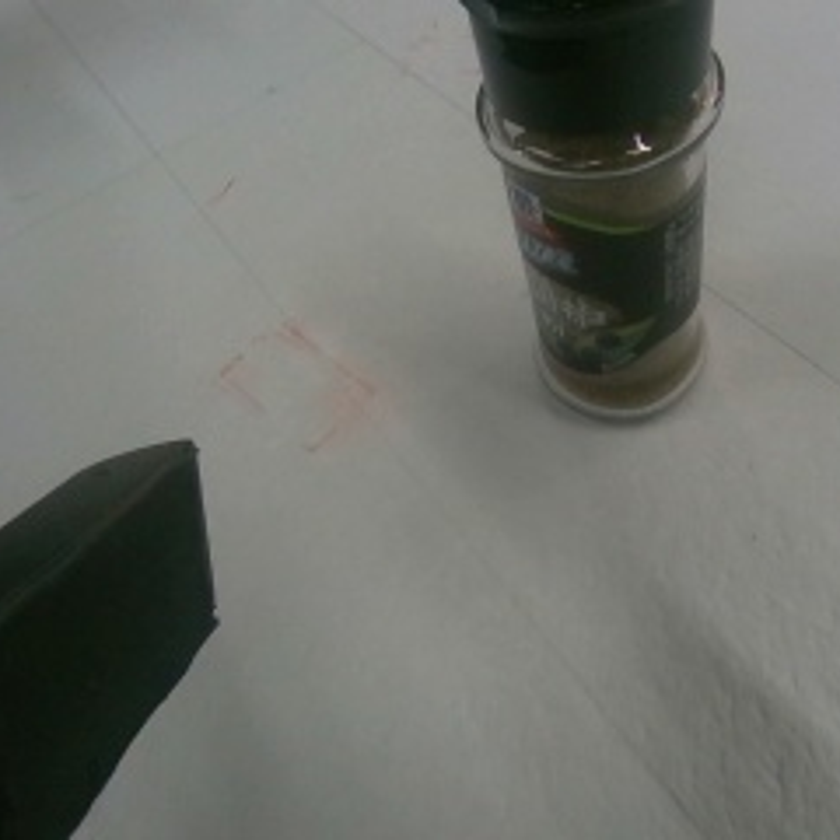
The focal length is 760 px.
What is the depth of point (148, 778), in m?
0.156
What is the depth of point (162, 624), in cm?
7.9
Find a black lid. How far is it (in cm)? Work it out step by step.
Pixel: (593, 61)
Edges: (484, 66), (708, 66)
Size in pixels = 708 - 484 = 224 px
Real size ≈ 3.4 cm
Depth = focal length × real size / size in pixels = 760 × 3.4 / 224 = 11.5 cm
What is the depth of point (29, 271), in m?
0.253
